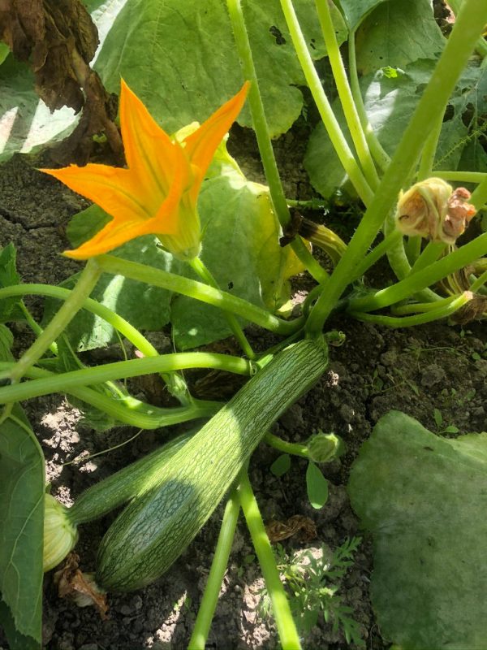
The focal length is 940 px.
Prompt: which is deeper the thick green stem near [198, 292] or the green leaf near [234, 257]
Response: The green leaf

Prompt: Estimate the camera's range to point [447, 520]. (in mm)
Response: ~694 millimetres

Prompt: Give me the depth of point [413, 353]. (in mm)
Response: ~830 millimetres

